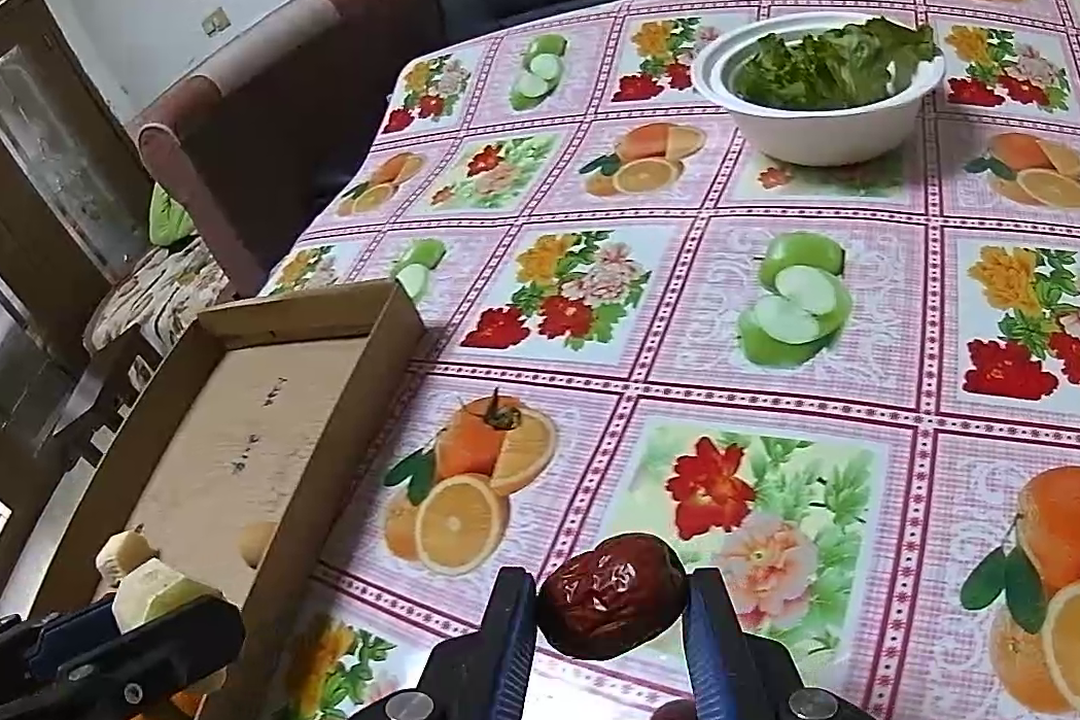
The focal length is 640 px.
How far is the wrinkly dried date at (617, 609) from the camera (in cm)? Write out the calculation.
Physical size: about 2.1 cm
Edges: (586, 551), (637, 647)
Apparent size = sqrt((637 - 586)^2 + (647 - 551)^2) = 109 px
Depth = focal length * physical size / apparent size = 640 * 2.1 / 109 = 12.3 cm
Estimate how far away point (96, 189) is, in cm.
225.7
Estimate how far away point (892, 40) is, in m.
0.28
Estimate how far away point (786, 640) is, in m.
0.19
